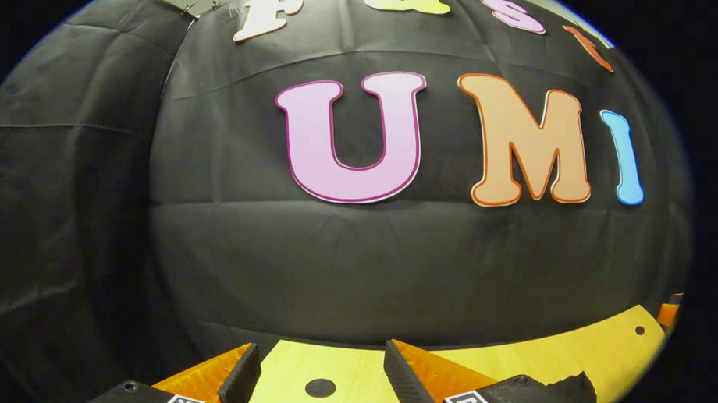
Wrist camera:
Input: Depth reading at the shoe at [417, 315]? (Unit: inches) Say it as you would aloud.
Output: Not visible.
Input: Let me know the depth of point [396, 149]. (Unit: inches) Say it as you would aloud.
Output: Eighteen inches.
